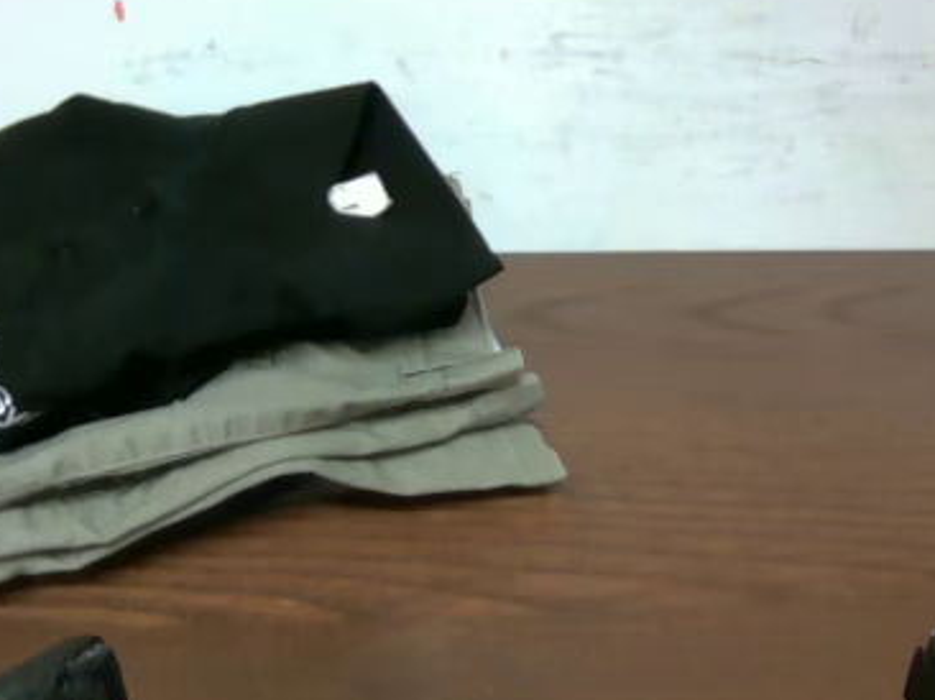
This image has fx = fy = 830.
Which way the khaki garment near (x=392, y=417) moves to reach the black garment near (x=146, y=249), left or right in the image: left.
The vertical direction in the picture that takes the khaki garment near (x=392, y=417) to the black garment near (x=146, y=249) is up.
